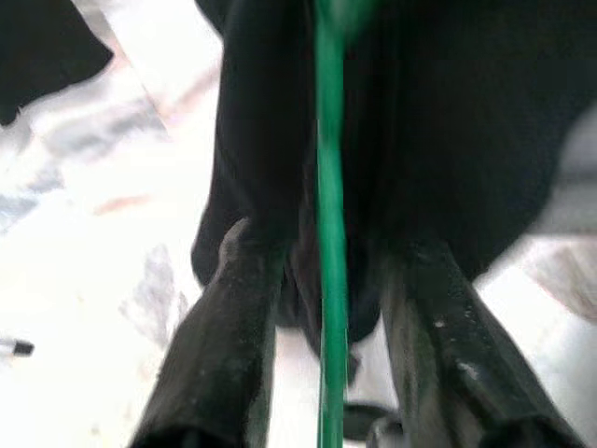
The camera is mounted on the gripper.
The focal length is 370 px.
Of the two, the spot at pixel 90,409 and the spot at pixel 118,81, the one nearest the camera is the spot at pixel 90,409.
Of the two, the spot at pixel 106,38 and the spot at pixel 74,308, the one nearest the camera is the spot at pixel 74,308.
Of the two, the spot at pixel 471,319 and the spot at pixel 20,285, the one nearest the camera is the spot at pixel 471,319.
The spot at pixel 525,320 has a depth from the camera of 0.755 metres.
